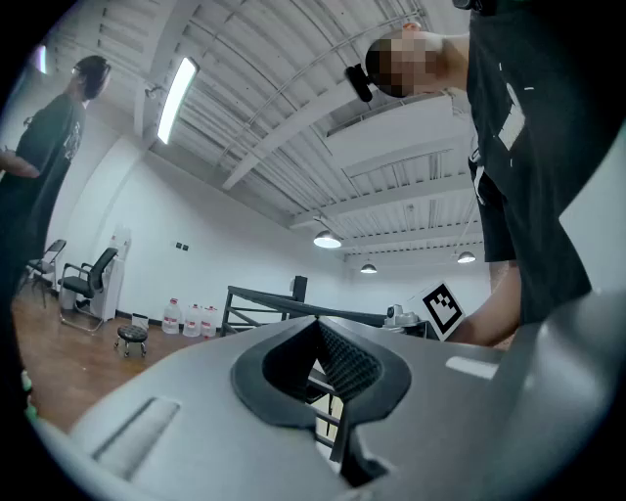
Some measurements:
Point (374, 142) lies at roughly 131 cm from the camera.
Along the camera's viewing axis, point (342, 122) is 140 cm out.
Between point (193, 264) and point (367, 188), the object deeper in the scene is point (367, 188).
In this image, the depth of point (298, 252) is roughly 389 cm.
